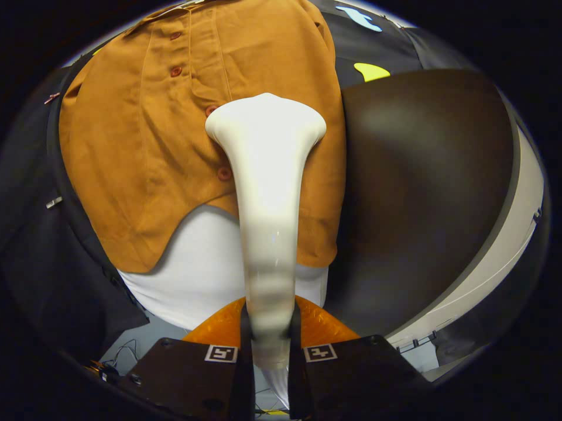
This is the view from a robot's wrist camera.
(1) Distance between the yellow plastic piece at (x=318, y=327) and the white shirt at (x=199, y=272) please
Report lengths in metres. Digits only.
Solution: 0.174
